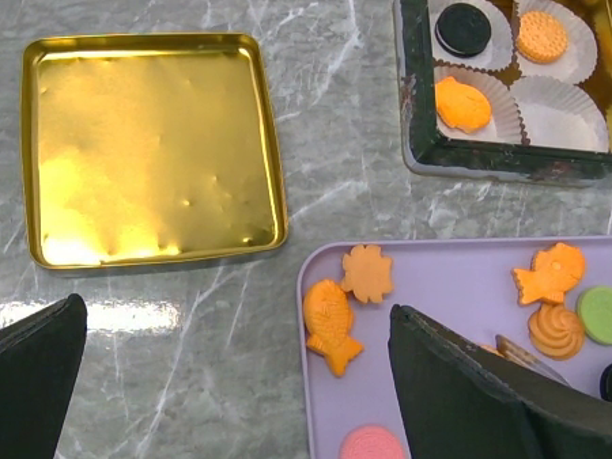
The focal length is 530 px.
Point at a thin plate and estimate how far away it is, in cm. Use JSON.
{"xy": [151, 151], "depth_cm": 38.5}
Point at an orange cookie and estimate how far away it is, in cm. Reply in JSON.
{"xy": [540, 42], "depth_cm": 44.7}
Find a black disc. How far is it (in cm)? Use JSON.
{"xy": [463, 29], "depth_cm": 43.9}
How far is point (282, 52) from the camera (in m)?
0.427
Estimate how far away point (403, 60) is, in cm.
42.6
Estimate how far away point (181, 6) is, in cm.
42.5
